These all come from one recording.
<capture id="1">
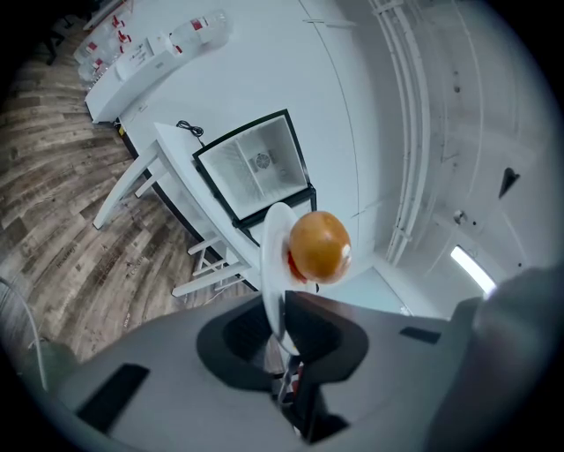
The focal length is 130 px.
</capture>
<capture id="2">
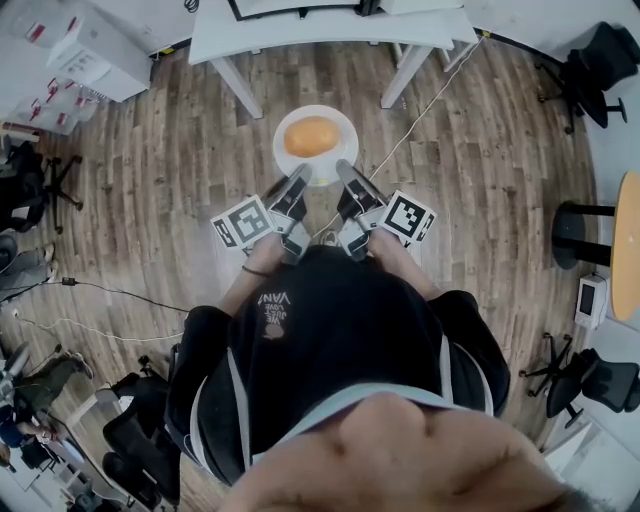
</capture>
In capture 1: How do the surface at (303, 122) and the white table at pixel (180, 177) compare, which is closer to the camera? the white table at pixel (180, 177)
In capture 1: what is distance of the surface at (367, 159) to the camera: 1427 millimeters
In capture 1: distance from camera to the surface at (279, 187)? 799 millimeters
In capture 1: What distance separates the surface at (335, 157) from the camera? 1333 millimeters
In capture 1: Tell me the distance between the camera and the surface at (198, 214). 1234 millimeters
